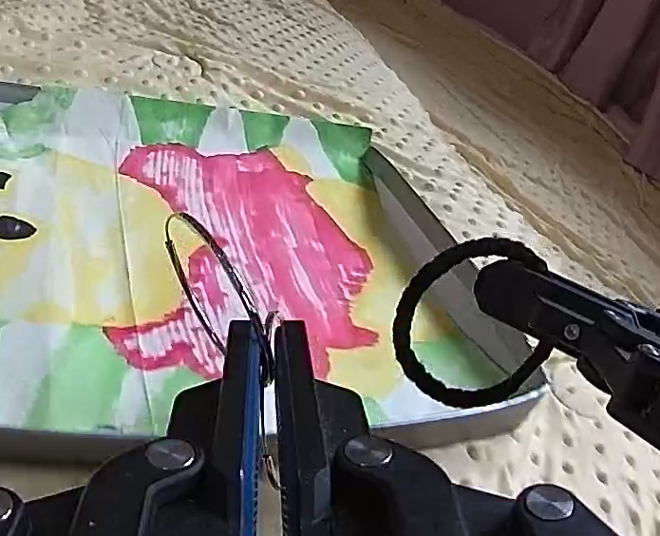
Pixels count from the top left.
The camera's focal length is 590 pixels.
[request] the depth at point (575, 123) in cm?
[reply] about 96.7 centimeters
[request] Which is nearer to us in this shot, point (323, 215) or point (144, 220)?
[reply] point (144, 220)
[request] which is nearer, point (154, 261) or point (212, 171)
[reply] point (154, 261)
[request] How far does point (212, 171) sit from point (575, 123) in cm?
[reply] about 81.3 centimeters
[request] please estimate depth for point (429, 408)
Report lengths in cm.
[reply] about 27.8 centimeters
